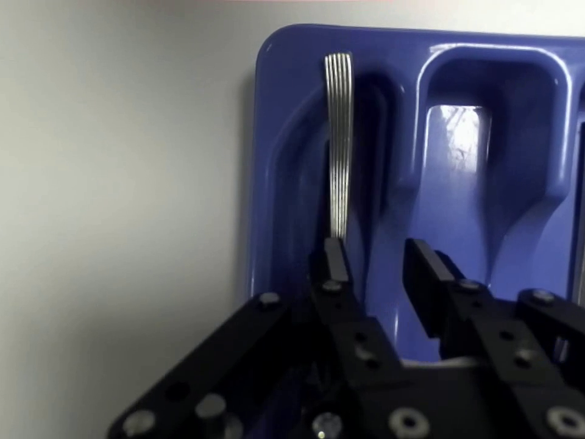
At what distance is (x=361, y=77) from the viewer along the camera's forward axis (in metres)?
0.194

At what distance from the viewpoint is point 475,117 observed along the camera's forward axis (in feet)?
0.758

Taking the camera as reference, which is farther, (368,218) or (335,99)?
(368,218)

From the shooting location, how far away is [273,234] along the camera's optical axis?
205mm

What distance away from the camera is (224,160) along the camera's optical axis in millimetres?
241

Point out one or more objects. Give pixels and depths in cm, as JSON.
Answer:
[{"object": "blue cutlery tray", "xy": [301, 45], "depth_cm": 19.4}]

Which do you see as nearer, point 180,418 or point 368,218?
point 180,418

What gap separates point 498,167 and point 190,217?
0.175 metres

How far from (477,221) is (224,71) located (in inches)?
6.59

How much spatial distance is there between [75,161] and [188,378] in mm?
199

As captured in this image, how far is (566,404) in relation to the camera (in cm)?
7.2

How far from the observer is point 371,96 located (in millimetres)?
206

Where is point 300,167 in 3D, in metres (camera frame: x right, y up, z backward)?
(0.005, 0.028, -0.231)

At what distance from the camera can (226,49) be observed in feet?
0.778

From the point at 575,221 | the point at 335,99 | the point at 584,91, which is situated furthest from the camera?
the point at 575,221

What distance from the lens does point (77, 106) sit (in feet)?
0.797

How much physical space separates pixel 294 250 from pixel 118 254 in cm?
10.5

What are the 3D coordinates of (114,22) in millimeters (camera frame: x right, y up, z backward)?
(-101, 112, -239)
